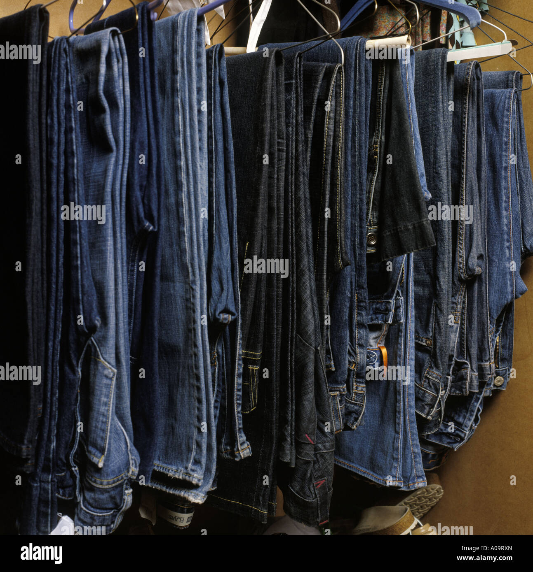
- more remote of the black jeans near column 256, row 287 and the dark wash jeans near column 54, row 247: The black jeans
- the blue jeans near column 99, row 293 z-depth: 0.749 metres
